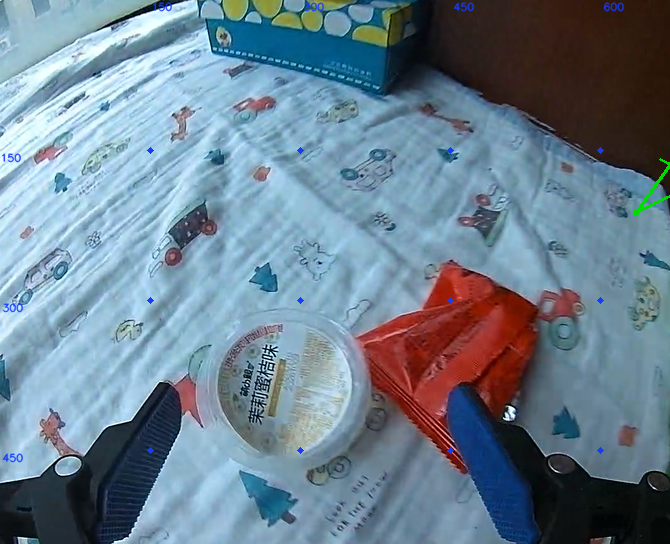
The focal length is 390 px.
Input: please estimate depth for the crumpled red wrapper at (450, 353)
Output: 165 mm.
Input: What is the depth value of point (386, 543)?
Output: 137 mm from the camera.
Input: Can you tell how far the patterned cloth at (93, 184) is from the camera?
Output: About 252 mm from the camera.
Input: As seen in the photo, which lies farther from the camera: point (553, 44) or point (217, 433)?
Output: The farther one is point (553, 44).
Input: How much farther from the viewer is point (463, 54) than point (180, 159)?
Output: Estimated 51 mm.
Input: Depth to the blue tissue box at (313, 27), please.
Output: About 294 mm from the camera.
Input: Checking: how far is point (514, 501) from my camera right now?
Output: It's roughly 66 mm from the lens.
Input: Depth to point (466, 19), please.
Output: 291 mm or so.
